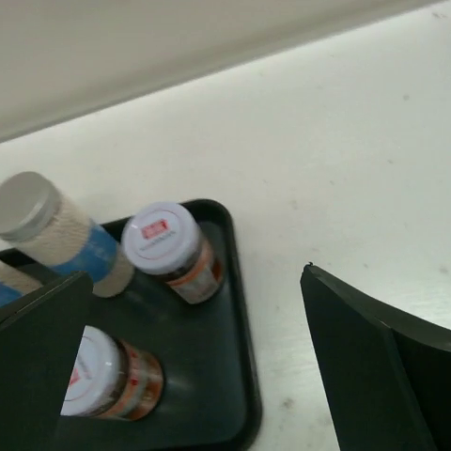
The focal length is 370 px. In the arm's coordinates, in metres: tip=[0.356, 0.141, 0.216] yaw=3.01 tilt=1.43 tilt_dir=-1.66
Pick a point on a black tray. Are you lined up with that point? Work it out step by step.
Black tray: at (209, 409)
Spot straight below the gripper: (277, 369)
Offset right in the image ≈ -0.060 m
Offset up in the image ≈ -0.028 m
Image right, in the arm's axes = (cos(yaw), sin(yaw)) = (cos(3.01), sin(3.01)) = (-0.991, 0.131)
Image up, in the arm's axes = (-sin(yaw), cos(yaw)) = (-0.131, -0.991)
Move = offset right · image right + offset up · image up = -0.060 · (-0.991, 0.131) + (-0.028) · (-0.131, -0.991) = (0.063, 0.020) m
Target = tip + move = (0.356, 0.141) + (0.063, 0.020) = (0.419, 0.161) m
Distance to move = √(0.063² + 0.020²) = 0.066 m
Lined up (within 0.02 m)? 0.066 ≥ 0.02, so no
